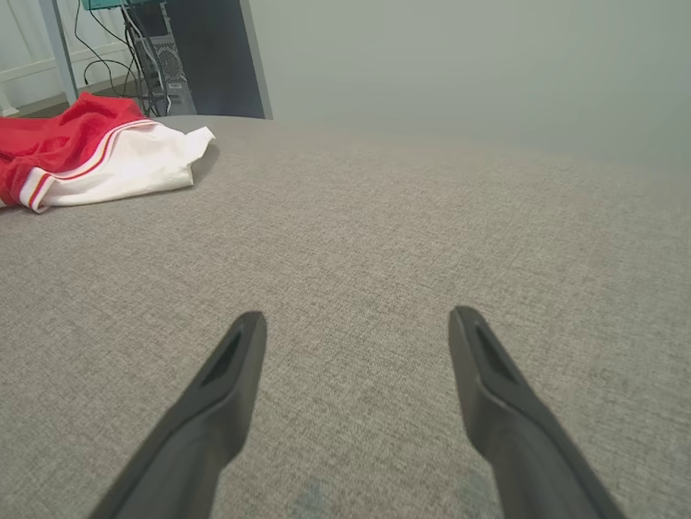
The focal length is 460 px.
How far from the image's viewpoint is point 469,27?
0.60 metres

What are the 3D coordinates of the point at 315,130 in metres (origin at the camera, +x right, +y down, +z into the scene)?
(-0.028, -0.118, 0.428)

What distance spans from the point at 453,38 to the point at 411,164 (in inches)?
15.51

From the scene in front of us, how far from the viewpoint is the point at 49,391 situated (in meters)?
0.18

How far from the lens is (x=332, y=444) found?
13.8 cm

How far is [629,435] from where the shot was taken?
4.97 inches

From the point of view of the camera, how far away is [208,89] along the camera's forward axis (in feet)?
5.18

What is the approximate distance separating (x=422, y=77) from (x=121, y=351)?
61.0 cm

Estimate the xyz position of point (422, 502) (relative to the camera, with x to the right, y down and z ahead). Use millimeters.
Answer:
(21, 66, 119)

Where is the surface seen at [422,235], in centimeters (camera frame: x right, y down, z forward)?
(3.8, -1.2, 23.0)

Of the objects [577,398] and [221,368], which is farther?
[577,398]

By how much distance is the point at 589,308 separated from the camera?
0.562ft

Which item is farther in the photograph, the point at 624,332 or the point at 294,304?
the point at 294,304

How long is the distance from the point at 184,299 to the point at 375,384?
0.10 m

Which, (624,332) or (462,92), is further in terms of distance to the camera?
(462,92)

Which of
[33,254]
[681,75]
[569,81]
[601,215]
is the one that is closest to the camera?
[601,215]

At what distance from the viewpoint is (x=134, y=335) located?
0.637ft

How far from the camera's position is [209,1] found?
1516mm

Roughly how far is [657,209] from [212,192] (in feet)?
0.86

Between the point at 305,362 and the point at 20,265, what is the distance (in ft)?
0.66

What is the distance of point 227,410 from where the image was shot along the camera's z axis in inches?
3.06

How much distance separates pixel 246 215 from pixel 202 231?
27mm

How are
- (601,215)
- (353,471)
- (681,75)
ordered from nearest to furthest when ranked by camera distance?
(353,471), (601,215), (681,75)
